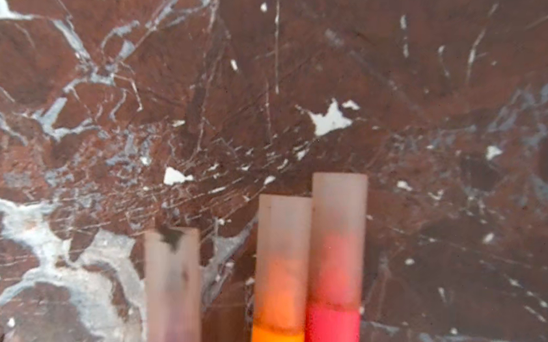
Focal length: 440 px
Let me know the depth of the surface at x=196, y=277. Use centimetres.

About 12 cm.

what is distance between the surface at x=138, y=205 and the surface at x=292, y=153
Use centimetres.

That's roughly 5 cm.

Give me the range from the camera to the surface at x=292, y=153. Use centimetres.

14 cm.

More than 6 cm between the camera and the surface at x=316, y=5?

yes

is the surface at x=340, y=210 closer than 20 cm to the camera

yes

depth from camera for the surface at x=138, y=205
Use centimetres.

Its depth is about 13 cm.

